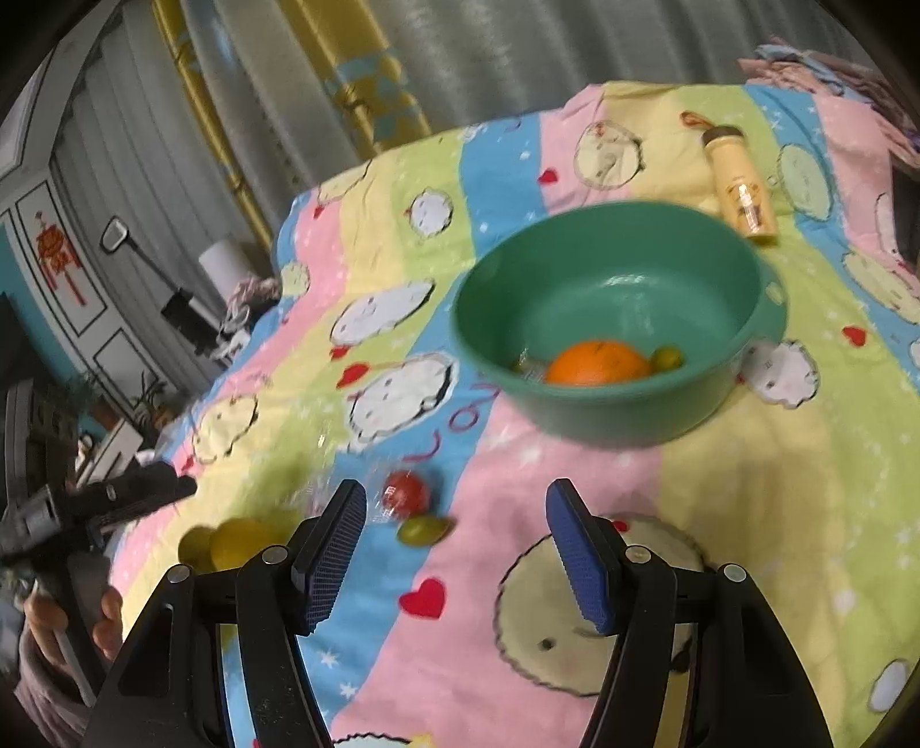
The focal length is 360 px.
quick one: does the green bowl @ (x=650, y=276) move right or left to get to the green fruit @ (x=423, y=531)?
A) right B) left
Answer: B
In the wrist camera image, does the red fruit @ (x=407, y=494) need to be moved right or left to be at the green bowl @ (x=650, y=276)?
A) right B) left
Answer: A
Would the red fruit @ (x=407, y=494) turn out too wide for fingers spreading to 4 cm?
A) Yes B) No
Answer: B
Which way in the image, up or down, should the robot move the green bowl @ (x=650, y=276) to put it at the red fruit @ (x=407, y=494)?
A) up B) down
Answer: B
